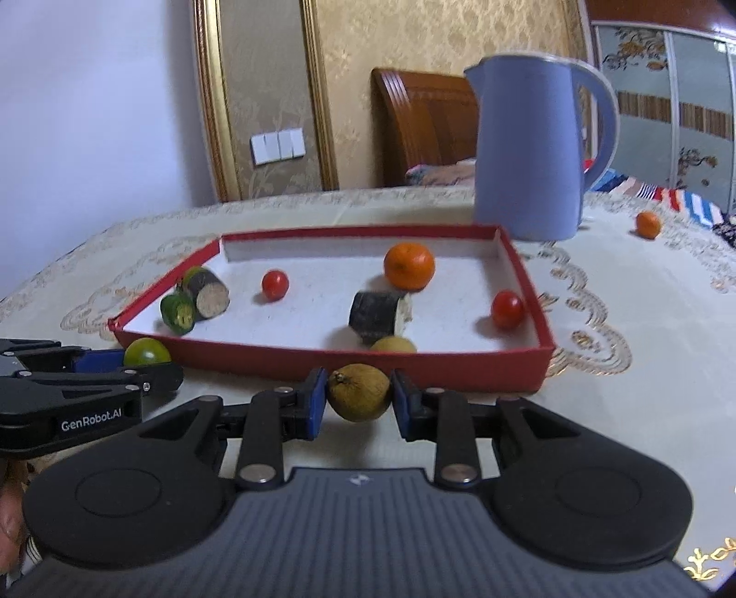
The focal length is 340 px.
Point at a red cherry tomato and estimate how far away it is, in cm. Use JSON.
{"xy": [274, 285], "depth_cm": 30.0}
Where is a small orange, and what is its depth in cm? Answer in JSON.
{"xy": [407, 262], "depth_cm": 28.0}
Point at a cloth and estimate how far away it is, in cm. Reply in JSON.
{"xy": [642, 316], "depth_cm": 21.9}
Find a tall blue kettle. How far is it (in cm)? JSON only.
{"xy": [532, 181], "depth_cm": 35.3}
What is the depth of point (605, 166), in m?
0.344
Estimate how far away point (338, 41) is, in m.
1.016
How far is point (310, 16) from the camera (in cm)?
87.2
